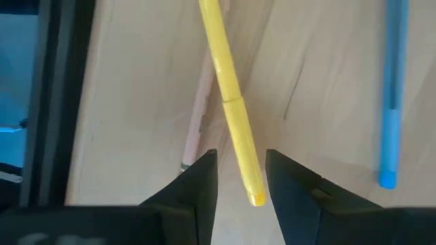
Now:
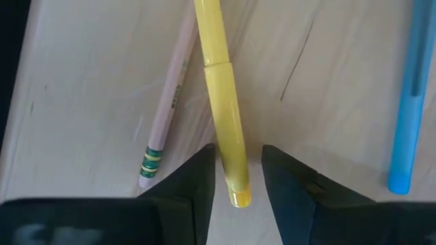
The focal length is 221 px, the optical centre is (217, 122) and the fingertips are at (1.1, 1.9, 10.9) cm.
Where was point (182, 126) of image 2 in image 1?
[207, 144]
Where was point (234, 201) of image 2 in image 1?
[252, 200]
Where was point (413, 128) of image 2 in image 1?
[394, 136]
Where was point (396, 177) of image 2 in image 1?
[385, 175]
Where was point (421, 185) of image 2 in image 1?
[406, 180]
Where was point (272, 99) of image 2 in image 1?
[278, 116]
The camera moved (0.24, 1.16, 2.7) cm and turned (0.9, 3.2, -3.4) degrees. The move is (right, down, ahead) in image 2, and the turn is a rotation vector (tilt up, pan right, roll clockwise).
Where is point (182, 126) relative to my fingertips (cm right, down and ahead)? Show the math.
In image 1: (207, 144)
Lens distortion: small
With the camera's turn undone = (207, 144) rotated by (-0.9, -3.2, 3.4) degrees = (193, 147)
Parallax in y = 147 - 126 = 21 px
Pixels from centre = 147 - 122 = 25 px
Depth = (focal length * move down - pixels from centre * move ahead) / parallax = (221 * 1.16 - 25 * 2.7) / 21 = (256.36 - 67.5) / 21 = 188.86 / 21 = 9.0 cm
Right of the camera = (x - centre x) * depth / focal length = (182 - 217) * 9.0 / 221 = -1.4 cm
Down from the camera = (y - centre y) * depth / focal length = (126 - 122) * 9.0 / 221 = 0.2 cm
Offset = (right, down, depth) - fingertips = (-1.4, 0.2, 9.0) - (1.1, 1.9, 10.9) = (-2.5, -1.7, -1.9) cm
Would closing now pinch that exact spot? no
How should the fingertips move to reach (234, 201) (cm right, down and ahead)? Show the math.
In image 1: (252, 200)
Lens distortion: small
With the camera's turn undone = (252, 200) rotated by (-0.9, -3.2, 3.4) degrees = (235, 205)
Parallax in y = 205 - 201 = 4 px, too small to triangulate
Depth: about 9.3 cm
Right of the camera = (x - centre x) * depth / focal length = (234 - 217) * 9.3 / 221 = 0.7 cm
Down from the camera = (y - centre y) * depth / focal length = (201 - 122) * 9.3 / 221 = 3.3 cm
Offset = (right, down, depth) - fingertips = (0.7, 3.3, 9.3) - (1.1, 1.9, 10.9) = (-0.4, 1.4, -1.6) cm
Would closing now pinch that exact spot? yes
